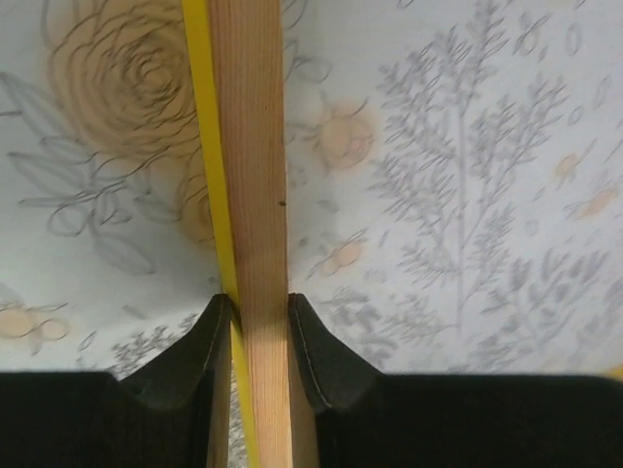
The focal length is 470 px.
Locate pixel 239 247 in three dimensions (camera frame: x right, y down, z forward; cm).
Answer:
(-2.1, 0.4, 13.1)

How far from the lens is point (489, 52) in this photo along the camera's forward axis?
14.2cm

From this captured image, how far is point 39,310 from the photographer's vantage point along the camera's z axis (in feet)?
0.400

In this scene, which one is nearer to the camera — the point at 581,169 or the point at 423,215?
the point at 423,215

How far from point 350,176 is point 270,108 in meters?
0.040

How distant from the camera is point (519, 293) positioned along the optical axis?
0.237 m

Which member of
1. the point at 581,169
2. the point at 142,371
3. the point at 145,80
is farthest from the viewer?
the point at 581,169

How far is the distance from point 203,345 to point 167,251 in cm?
4.3

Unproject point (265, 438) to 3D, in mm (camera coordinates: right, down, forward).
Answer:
(-19, 82, 185)

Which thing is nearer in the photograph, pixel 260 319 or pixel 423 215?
pixel 260 319

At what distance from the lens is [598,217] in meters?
0.227

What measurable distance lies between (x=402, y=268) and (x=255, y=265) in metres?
0.070

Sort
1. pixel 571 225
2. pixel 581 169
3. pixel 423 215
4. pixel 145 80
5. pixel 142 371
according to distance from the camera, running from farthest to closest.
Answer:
1. pixel 571 225
2. pixel 581 169
3. pixel 423 215
4. pixel 145 80
5. pixel 142 371

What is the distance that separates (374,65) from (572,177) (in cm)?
11.7

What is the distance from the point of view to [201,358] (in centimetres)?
8.8

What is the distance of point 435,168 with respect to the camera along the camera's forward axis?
16.0 cm

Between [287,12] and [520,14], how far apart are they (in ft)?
0.242

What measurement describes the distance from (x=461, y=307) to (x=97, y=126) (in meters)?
0.177

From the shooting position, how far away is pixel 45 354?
13.1 centimetres

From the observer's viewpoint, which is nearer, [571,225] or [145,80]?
[145,80]

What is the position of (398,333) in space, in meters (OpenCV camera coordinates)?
(0.038, 0.044, 0.209)

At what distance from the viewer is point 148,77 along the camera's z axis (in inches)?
4.00

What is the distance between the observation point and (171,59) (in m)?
0.102
